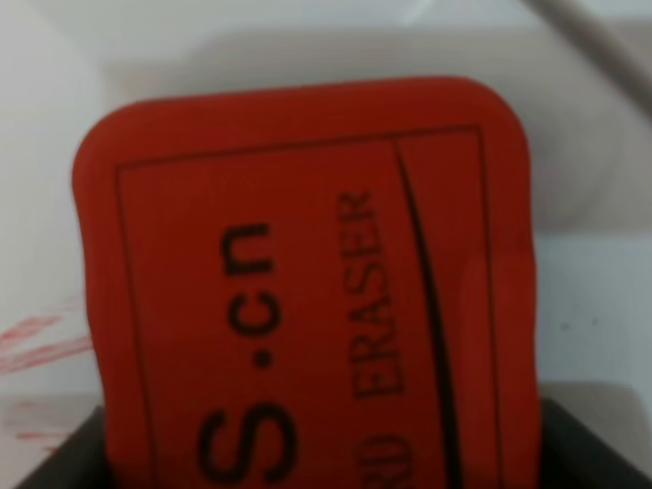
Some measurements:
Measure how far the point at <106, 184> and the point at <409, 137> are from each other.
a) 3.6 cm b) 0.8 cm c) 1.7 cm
a

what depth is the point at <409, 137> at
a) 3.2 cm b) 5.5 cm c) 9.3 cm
c

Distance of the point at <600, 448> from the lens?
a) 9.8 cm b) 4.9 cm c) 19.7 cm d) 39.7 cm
a

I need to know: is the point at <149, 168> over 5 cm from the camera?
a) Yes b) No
a

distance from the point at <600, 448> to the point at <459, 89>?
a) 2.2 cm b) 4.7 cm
b

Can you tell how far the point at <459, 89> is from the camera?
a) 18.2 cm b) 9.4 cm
b

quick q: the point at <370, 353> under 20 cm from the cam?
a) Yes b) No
a

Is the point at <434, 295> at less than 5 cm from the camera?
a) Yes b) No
b

